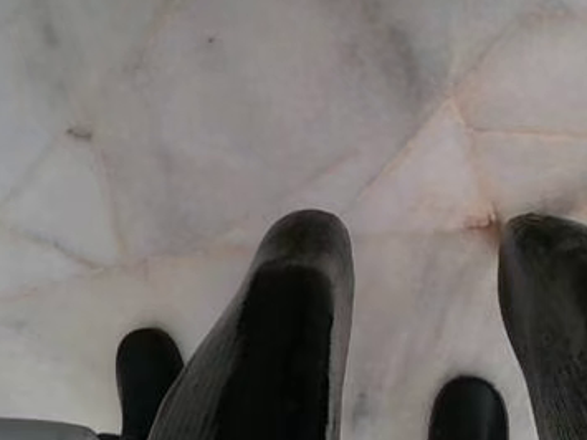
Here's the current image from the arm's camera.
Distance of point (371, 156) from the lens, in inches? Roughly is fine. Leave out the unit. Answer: 27
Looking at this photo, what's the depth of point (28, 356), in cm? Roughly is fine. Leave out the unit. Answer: 75
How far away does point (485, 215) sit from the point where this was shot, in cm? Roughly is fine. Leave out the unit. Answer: 65
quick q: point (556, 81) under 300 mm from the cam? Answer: no
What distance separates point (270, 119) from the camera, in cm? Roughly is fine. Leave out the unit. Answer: 72
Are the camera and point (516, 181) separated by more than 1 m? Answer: no
